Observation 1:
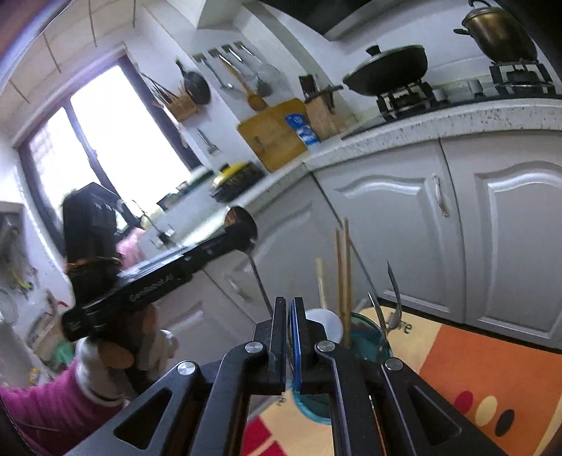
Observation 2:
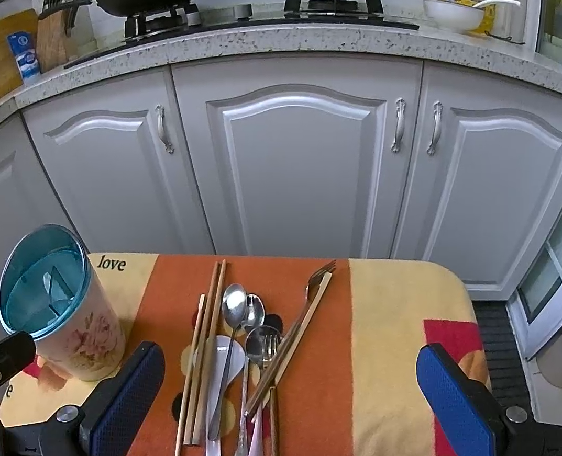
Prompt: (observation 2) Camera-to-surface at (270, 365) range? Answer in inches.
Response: 11.9 inches

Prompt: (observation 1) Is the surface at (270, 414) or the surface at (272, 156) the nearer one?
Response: The surface at (270, 414)

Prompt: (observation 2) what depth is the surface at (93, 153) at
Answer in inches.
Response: 25.9 inches

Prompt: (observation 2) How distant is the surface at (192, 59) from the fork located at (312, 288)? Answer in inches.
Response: 16.6 inches

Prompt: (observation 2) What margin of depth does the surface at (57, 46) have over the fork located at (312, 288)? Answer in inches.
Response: 14.9 inches

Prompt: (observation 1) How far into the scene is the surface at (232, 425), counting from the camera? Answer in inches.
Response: 1.6 inches

